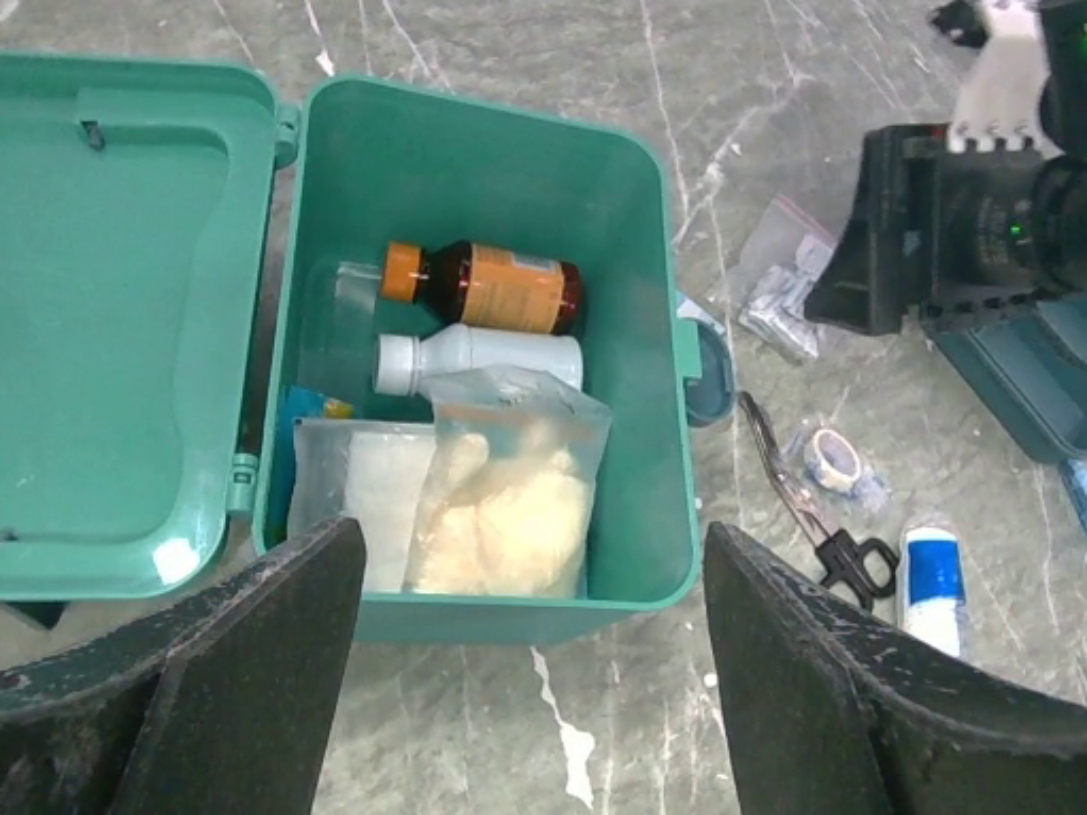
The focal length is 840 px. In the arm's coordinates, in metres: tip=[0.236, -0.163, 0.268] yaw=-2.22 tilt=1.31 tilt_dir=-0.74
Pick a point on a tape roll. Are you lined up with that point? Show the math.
Tape roll: at (832, 458)
Where the gripper would land if it went straight down: (378, 708)
Gap right in the picture: about 0.241 m
Gap up in the picture: about 0.148 m
Picture right, in the arm's axes = (cos(yaw), sin(yaw)) = (cos(-2.22), sin(-2.22)) = (-0.605, -0.797)
Picture up, in the arm's axes = (-sin(yaw), cos(yaw)) = (0.797, -0.605)
Move = gap right * picture right + gap up * picture up = 0.241 * (-0.605, -0.797) + 0.148 * (0.797, -0.605) = (-0.028, -0.282) m
New position = tip + move = (0.236, -0.163) + (-0.028, -0.282) = (0.208, -0.445) m
Distance to move = sqrt((-0.028)^2 + (-0.282)^2) = 0.283 m
Lined up (within 0.02 m)? 0.283 >= 0.02, so no
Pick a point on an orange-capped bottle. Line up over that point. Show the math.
Orange-capped bottle: at (477, 286)
Where the gripper would land if it went straight down: (378, 708)
Gap right in the picture: about 0.022 m
Gap up in the picture: about 0.198 m
Picture right, in the arm's axes = (cos(yaw), sin(yaw)) = (cos(-2.22), sin(-2.22)) = (-0.605, -0.797)
Picture up, in the arm's axes = (-sin(yaw), cos(yaw)) = (0.797, -0.605)
Move = gap right * picture right + gap up * picture up = 0.022 * (-0.605, -0.797) + 0.198 * (0.797, -0.605) = (0.144, -0.137) m
New position = tip + move = (0.236, -0.163) + (0.144, -0.137) = (0.380, -0.300) m
Distance to move = sqrt(0.144^2 + (-0.137)^2) = 0.199 m
Lined up already (within 0.02 m)? 0.199 >= 0.02, so no
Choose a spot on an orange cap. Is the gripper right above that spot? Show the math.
Orange cap: at (403, 256)
Where the gripper would land if it went straight down: (378, 708)
Gap right in the picture: about -0.016 m, after correcting for the viewing angle (in raw pixels, the point is right of the landing spot)
Gap up in the picture: about 0.209 m
Picture right, in the arm's axes = (cos(yaw), sin(yaw)) = (cos(-2.22), sin(-2.22)) = (-0.605, -0.797)
Picture up, in the arm's axes = (-sin(yaw), cos(yaw)) = (0.797, -0.605)
Move = gap right * picture right + gap up * picture up = -0.016 * (-0.605, -0.797) + 0.209 * (0.797, -0.605) = (0.176, -0.114) m
New position = tip + move = (0.236, -0.163) + (0.176, -0.114) = (0.412, -0.277) m
Distance to move = sqrt(0.176^2 + (-0.114)^2) = 0.210 m
Lined up (within 0.02 m)? 0.210 >= 0.02, so no
